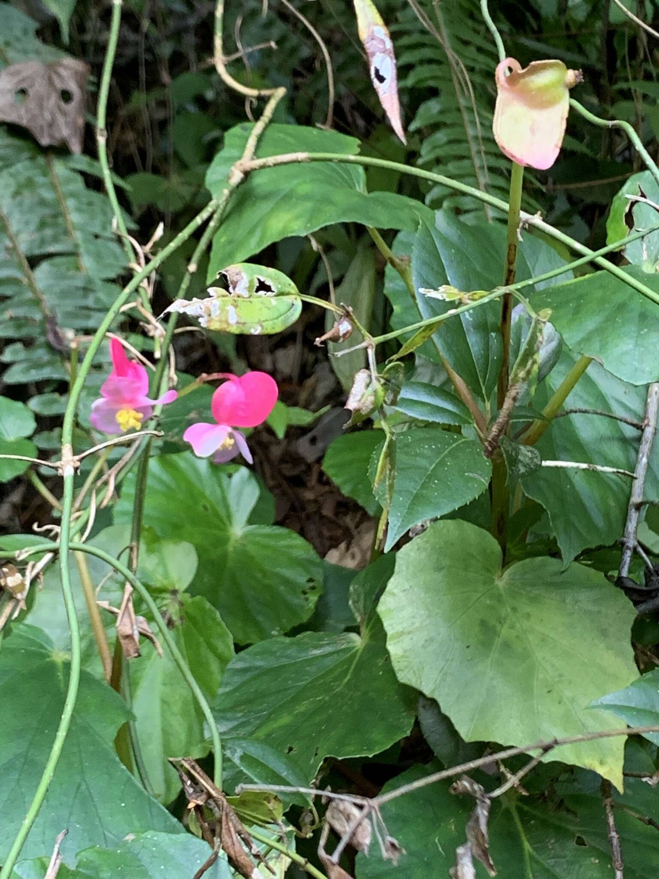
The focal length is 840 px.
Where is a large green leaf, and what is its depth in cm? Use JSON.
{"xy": [509, 642], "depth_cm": 24.1}
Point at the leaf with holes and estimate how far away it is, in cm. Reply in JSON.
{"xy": [246, 301], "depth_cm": 20.0}
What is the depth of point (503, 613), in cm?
24.8
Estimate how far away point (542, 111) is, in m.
0.187
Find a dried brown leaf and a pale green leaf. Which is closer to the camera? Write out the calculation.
Dried brown leaf: at (477, 821), depth: about 20.5 cm
Pale green leaf: at (295, 193), depth: about 27.9 cm
Compare the depths: 20.5 < 27.9
Closer: dried brown leaf
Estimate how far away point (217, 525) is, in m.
0.363
